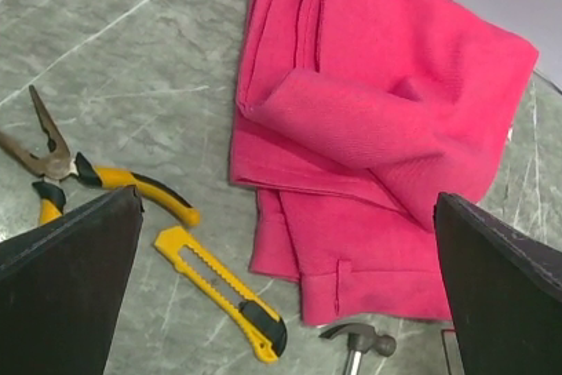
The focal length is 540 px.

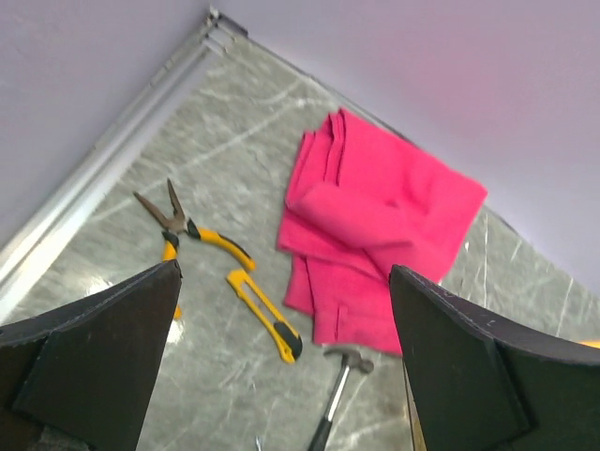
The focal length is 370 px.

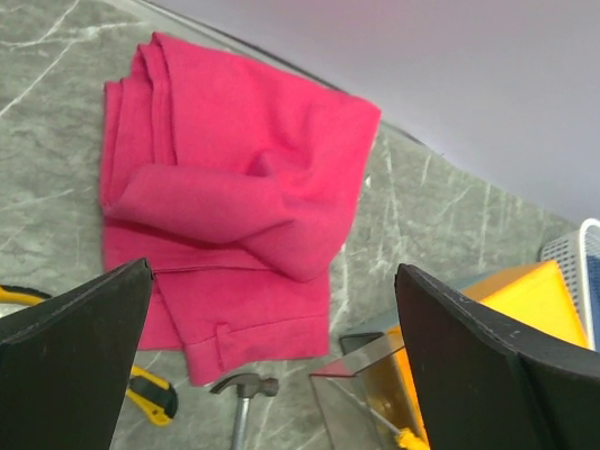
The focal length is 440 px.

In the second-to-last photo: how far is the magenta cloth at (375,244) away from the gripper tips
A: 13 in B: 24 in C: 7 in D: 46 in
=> A
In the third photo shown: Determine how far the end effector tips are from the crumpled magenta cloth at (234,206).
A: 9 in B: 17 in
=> A
